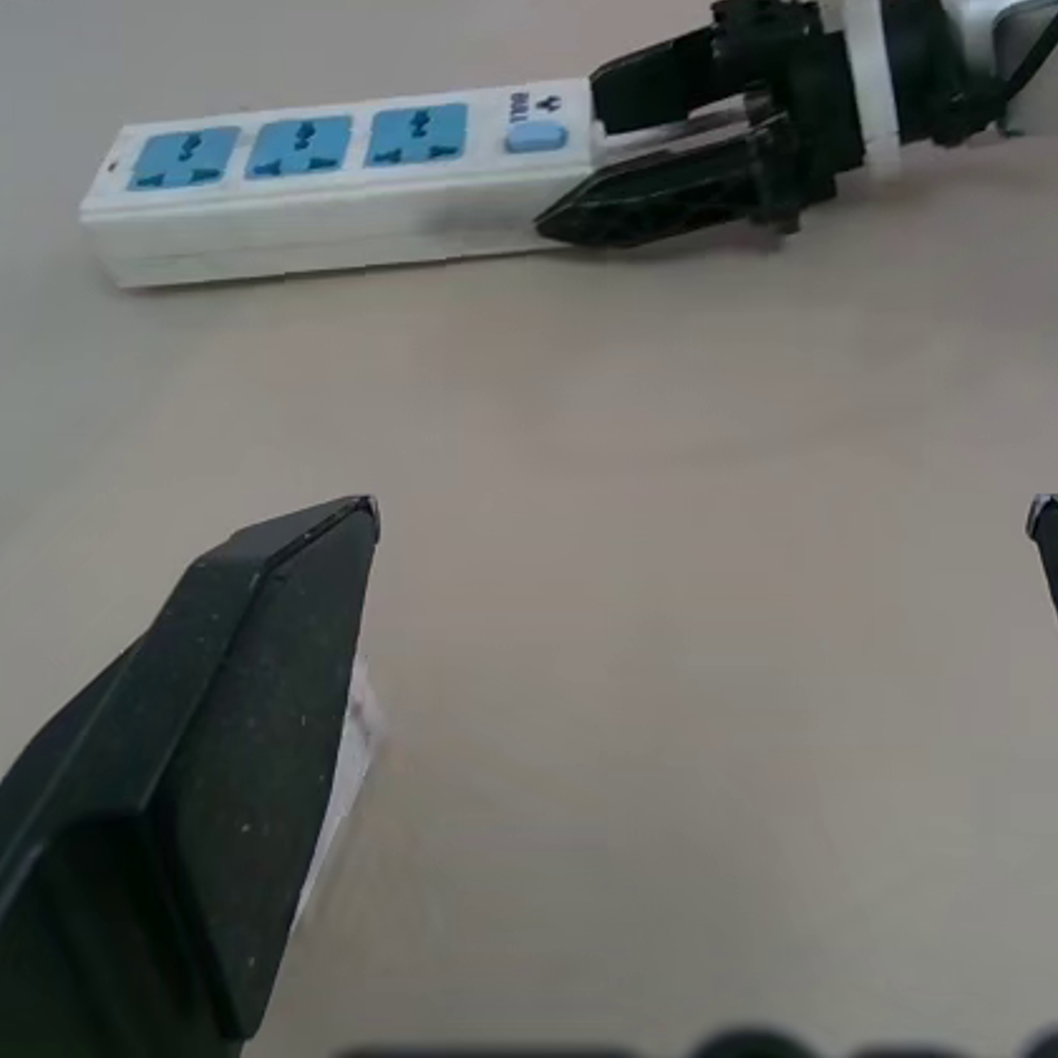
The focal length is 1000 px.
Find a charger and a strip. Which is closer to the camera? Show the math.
Charger: pixel (358, 769), depth ≈ 22.2 cm
Strip: pixel (306, 180), depth ≈ 33.0 cm
Comparison: 22.2 < 33.0
Answer: charger
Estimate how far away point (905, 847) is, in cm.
19.9
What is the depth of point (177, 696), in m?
0.063
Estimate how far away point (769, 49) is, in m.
0.295
